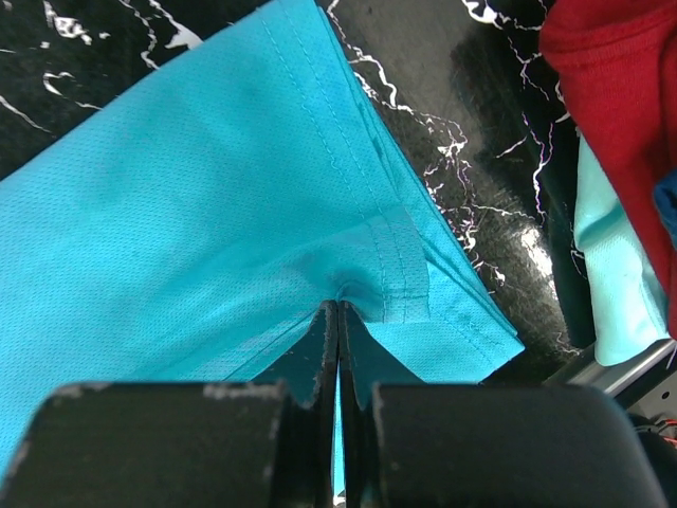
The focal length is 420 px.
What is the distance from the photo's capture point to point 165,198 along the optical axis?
5.79 inches

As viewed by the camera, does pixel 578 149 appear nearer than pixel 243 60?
No

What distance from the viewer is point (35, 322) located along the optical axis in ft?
0.498

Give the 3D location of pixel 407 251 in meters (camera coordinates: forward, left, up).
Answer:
(0.149, -0.023, 0.003)

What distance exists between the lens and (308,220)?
0.513 feet

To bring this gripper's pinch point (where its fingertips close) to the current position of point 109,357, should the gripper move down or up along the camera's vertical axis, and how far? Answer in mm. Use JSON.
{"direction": "down", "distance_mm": 20}

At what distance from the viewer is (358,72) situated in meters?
0.155

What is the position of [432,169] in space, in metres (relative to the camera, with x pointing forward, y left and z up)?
(0.177, -0.038, 0.038)

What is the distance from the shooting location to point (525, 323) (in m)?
0.225

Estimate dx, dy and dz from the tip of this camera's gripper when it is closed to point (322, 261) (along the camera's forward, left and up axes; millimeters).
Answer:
(7, 6, 18)

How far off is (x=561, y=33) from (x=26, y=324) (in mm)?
213

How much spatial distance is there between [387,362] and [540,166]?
0.472ft

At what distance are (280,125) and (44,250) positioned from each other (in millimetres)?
94

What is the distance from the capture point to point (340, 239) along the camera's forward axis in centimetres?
15.4

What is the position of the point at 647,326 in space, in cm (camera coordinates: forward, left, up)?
(21.7, -16.2, -3.6)

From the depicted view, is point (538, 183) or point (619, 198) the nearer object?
point (619, 198)

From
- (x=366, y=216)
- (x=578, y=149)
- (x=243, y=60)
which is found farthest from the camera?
(x=578, y=149)

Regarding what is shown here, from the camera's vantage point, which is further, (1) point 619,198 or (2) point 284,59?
(1) point 619,198

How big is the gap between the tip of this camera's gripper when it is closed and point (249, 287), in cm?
3.6

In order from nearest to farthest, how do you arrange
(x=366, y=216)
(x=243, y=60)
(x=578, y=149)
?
(x=243, y=60) < (x=366, y=216) < (x=578, y=149)

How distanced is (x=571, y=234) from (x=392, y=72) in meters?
0.125

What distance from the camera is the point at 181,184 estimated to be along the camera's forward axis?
5.76 inches

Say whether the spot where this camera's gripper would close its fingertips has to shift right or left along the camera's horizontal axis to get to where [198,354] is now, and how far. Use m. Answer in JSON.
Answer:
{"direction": "left", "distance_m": 0.056}

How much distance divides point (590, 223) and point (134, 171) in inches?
7.86

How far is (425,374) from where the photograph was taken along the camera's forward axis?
205mm

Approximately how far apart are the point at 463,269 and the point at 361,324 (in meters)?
0.087

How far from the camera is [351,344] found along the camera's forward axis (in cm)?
10.1
